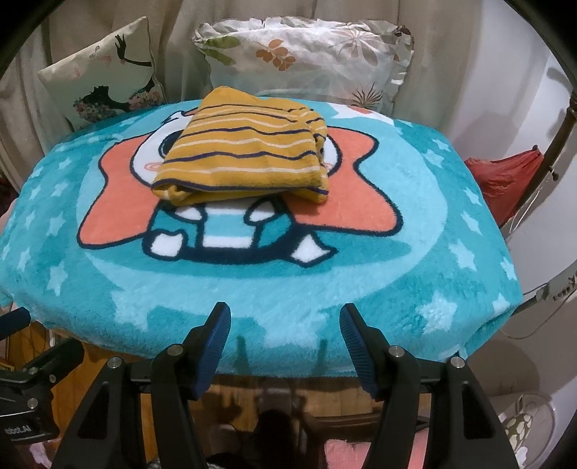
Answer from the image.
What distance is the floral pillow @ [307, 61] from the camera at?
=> ~34.0 cm.
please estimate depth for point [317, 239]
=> ~23.3 cm.
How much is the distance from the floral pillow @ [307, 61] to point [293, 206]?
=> ~35.1 cm.
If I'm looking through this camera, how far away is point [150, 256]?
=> ~20.6 cm.
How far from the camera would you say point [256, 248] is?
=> ~22.1 cm.
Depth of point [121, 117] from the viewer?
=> ~38.3 cm.
